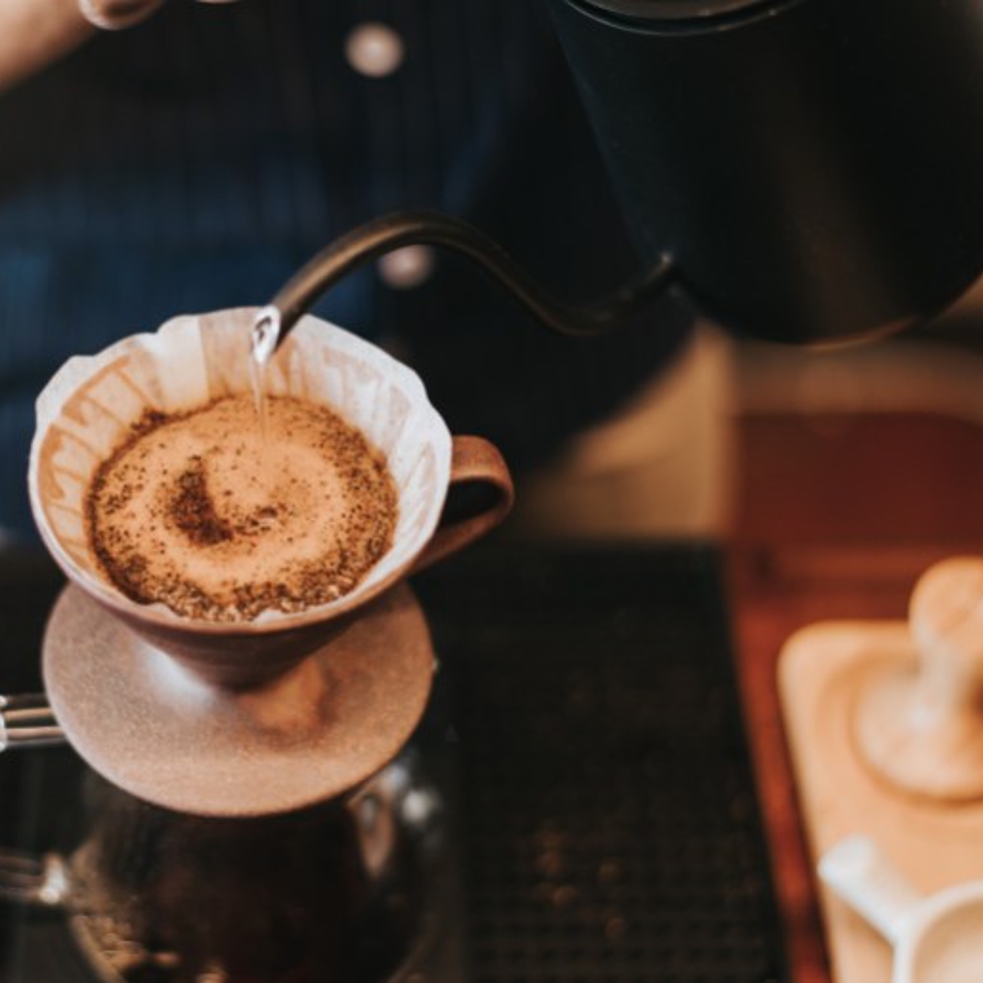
Which is the more distant of the spot at pixel (484, 635) and the white paper filter?
spot at pixel (484, 635)
At what distance from the camera does the ceramic coffee dripper at (270, 662) appear in mm? No need to be exact.
647
Please determine whether the spot at pixel (544, 148) is closer to the camera than the coffee grounds.
Nope.
Could you estimate how far the spot at pixel (104, 88) is from the camera in mm? No need to be exact.
932
what depth is the spot at pixel (174, 134) at
Give it in mm. No need to be exact.
955
What distance separates the coffee grounds at (240, 511) from the white paper filter at (217, 373) in mm? No need to be exact.
38
